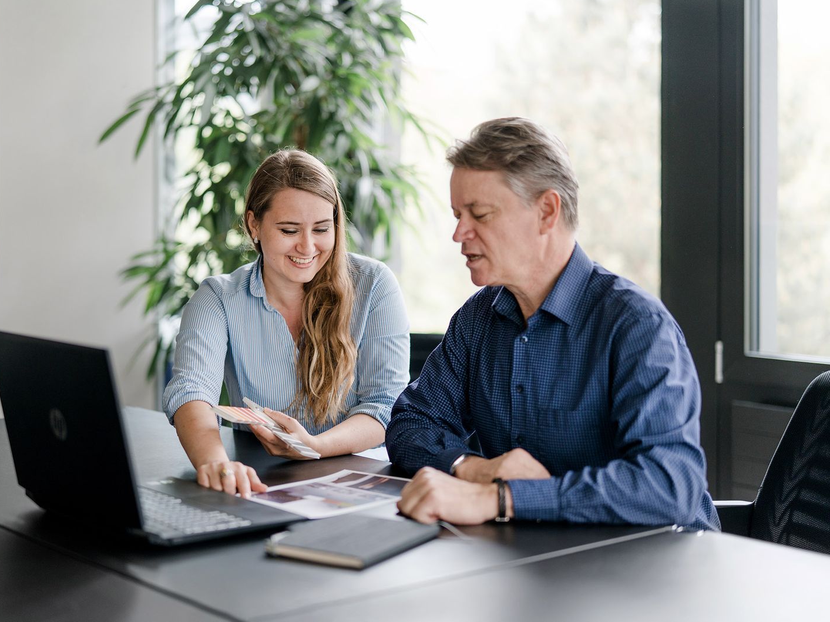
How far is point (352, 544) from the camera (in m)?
1.27
